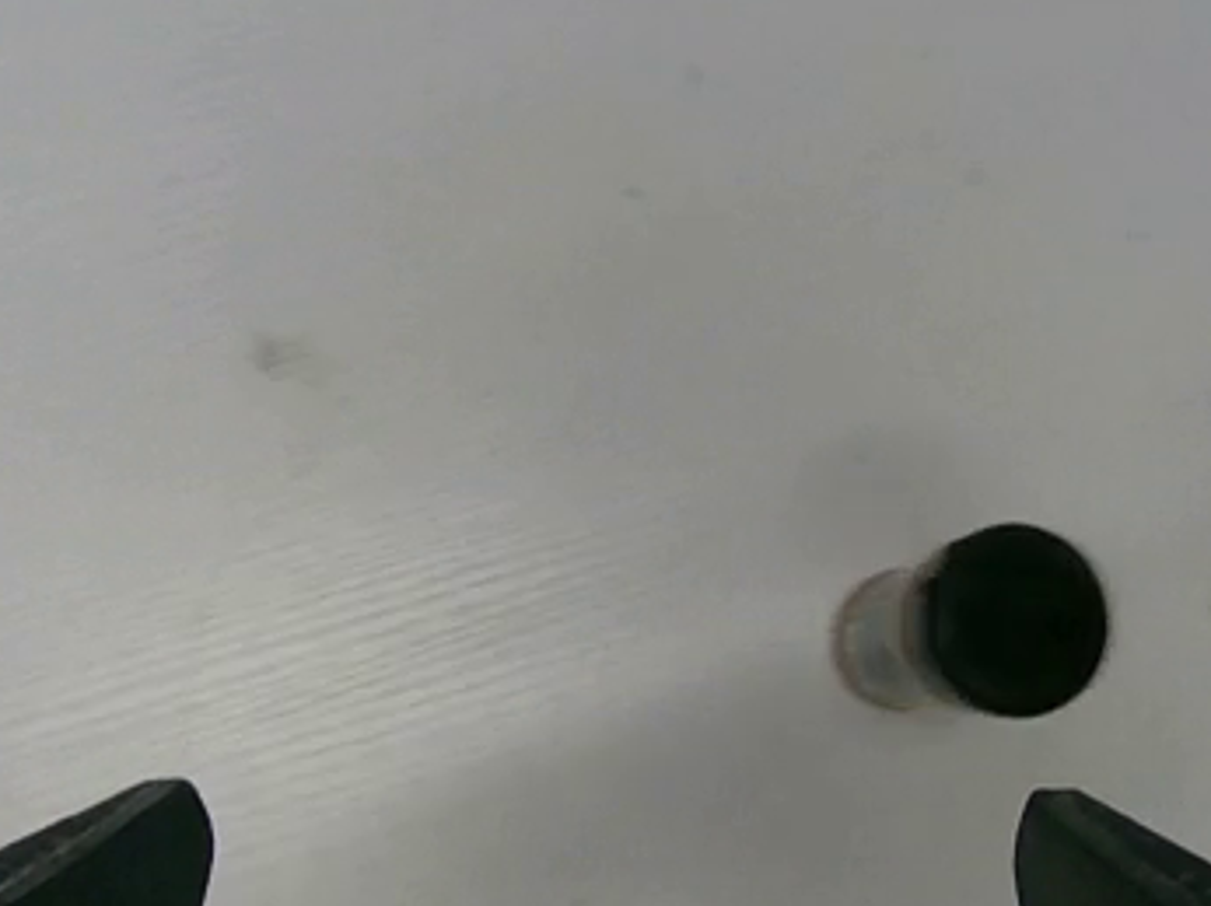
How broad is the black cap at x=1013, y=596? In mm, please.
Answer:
~38 mm
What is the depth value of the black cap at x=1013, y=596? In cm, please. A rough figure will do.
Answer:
~29 cm
